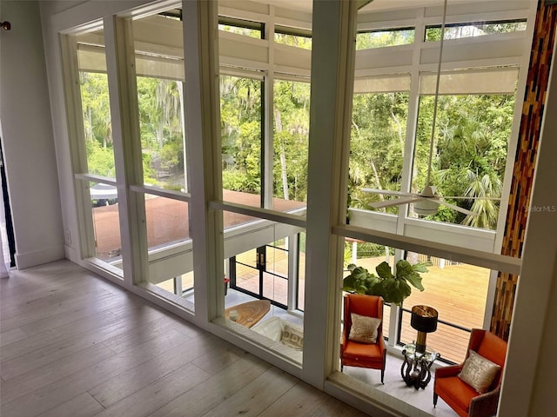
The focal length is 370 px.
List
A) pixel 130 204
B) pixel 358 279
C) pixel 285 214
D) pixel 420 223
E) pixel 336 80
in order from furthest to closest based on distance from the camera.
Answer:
pixel 420 223 > pixel 358 279 > pixel 130 204 > pixel 285 214 > pixel 336 80

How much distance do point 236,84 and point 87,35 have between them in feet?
7.42

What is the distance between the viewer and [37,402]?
217cm

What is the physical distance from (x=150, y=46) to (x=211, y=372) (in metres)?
3.07

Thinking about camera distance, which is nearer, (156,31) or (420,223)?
(156,31)

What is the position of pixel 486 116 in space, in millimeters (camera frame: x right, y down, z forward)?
(3111, -1376, 5547)

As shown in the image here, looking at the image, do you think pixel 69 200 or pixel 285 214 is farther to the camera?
pixel 69 200

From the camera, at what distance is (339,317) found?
7.54 ft

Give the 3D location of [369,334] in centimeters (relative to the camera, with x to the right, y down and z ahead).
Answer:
(118, 163, 480)

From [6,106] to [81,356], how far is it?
2.81 meters

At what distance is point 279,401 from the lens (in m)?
2.20

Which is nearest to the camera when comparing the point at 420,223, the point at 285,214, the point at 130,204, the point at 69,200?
the point at 285,214

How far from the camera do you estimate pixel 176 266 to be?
179 inches

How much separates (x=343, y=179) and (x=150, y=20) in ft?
8.87

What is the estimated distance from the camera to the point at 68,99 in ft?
12.9

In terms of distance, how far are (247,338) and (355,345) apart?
2.57 m

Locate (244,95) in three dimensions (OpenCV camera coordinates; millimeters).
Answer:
(-543, -1781, 5848)

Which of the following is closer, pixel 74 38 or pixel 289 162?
pixel 74 38

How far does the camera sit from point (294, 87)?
5.86m

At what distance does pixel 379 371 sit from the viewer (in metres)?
5.64

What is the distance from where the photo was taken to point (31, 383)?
2.33 meters

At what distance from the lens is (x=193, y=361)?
256cm

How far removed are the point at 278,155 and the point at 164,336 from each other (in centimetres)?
437
